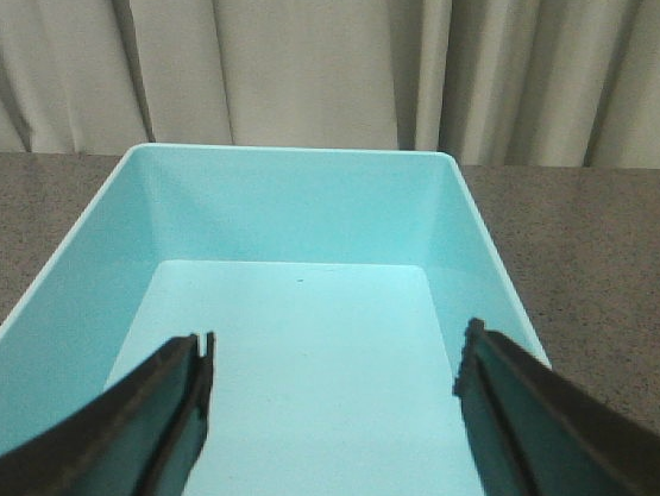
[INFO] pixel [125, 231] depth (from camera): 0.404 m
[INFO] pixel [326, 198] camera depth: 0.452 m
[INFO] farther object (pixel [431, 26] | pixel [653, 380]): pixel [431, 26]
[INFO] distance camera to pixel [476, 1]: 0.594 m
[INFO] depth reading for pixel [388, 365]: 0.389 m
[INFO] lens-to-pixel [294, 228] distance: 0.467 m
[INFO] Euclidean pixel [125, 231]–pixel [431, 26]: 0.367 m
